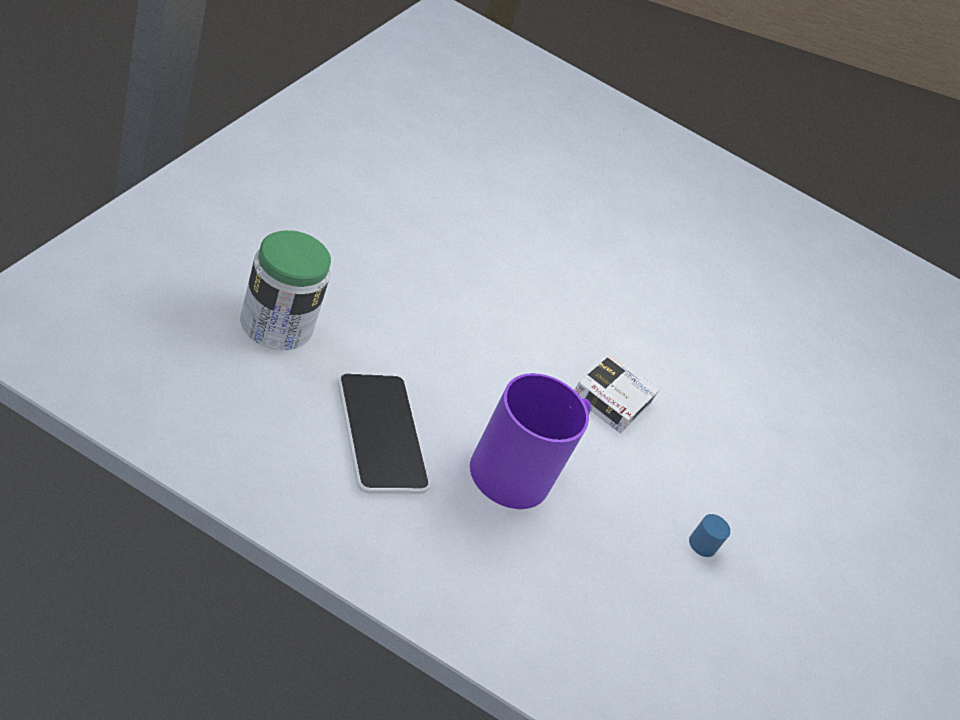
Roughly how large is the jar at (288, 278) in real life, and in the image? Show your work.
Real size ≈ 12.7 cm
Opposite edges: (271, 348), (300, 232)
Size in the image = √((300 − 271)² + (348 − 232)²) = 120 px
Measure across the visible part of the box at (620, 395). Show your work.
Real size ≈ 7.5 cm
Opposite edges: (594, 369), (639, 414)
Size in the image = √((639 − 594)² + (414 − 369)²) = 64 px
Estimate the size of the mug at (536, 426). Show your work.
Real size ≈ 14.1 cm
Opposite edges: (498, 503), (560, 380)
Size in the image = √((560 − 498)² + (503 − 380)²) = 138 px
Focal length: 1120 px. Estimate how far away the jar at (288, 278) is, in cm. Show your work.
Depth = focal length × real size / size in the image = 1120 × 12.7 / 120 = 118.5 cm
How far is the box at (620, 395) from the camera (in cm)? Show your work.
Depth = focal length × real size / size in the image = 1120 × 7.5 / 64 = 131.2 cm
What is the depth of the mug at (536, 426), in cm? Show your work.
Depth = focal length × real size / size in the image = 1120 × 14.1 / 138 = 114.4 cm
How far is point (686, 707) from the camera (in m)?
1.055
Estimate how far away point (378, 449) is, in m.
1.143
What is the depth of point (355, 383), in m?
1.197
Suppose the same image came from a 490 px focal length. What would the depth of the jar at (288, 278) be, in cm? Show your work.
Depth = focal length × real size / size in the image = 490 × 12.7 / 120 = 51.9 cm
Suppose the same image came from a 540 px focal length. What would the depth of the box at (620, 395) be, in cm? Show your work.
Depth = focal length × real size / size in the image = 540 × 7.5 / 64 = 63.3 cm
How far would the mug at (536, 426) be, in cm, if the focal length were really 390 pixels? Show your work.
Depth = focal length × real size / size in the image = 390 × 14.1 / 138 = 39.8 cm
